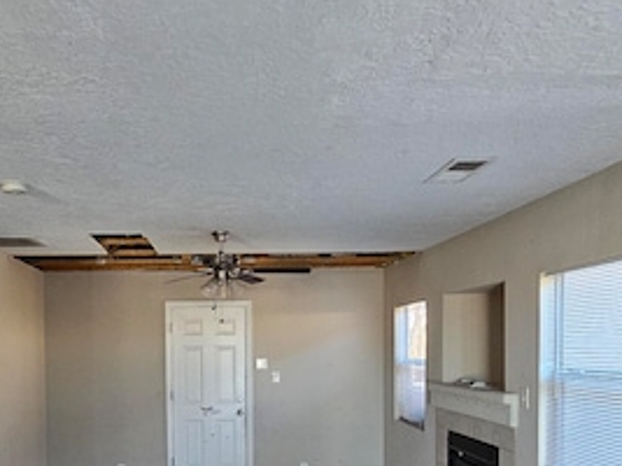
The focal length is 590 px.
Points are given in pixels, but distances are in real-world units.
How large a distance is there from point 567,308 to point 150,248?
3.25 meters

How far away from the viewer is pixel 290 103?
2172 millimetres

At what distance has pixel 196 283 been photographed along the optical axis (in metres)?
6.45

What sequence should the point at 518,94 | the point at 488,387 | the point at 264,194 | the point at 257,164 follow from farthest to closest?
the point at 488,387
the point at 264,194
the point at 257,164
the point at 518,94

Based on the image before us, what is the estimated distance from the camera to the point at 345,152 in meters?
2.74

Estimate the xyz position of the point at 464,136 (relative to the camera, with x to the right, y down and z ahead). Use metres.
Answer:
(0.57, -0.34, 2.63)

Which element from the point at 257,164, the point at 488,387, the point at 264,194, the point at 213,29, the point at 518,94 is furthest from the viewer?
the point at 488,387

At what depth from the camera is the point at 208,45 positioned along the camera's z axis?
1739 mm

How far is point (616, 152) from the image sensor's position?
2.97 meters

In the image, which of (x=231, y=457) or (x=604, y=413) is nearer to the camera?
(x=604, y=413)

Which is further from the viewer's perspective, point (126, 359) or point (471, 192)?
point (126, 359)

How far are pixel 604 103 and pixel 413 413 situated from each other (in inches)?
161

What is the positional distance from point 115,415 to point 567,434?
4.52m

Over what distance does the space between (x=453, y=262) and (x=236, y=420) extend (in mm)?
2903

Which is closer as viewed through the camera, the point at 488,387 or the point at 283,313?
the point at 488,387

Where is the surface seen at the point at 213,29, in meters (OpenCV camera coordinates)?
(-0.28, -0.50, 1.66)

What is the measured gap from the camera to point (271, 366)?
254 inches

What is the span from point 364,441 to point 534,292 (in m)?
3.40

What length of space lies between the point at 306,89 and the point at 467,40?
1.60 ft

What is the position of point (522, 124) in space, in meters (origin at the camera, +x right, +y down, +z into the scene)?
(0.75, -0.36, 2.54)

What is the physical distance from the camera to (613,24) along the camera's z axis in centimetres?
185

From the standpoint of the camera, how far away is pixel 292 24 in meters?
1.68

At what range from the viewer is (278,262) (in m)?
6.41
